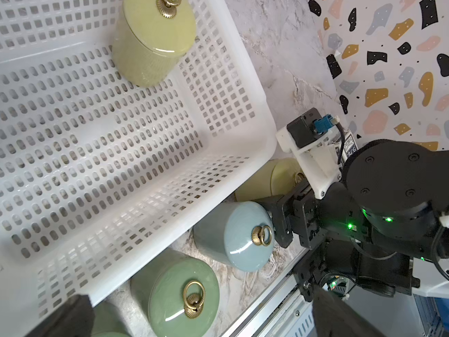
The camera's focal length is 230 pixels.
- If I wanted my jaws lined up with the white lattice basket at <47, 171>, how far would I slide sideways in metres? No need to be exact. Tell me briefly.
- Something like 0.17 m to the left.
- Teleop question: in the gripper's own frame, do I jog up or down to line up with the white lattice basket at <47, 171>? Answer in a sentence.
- It's down.
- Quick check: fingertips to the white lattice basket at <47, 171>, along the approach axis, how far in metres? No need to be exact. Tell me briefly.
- About 0.17 m, forward only.
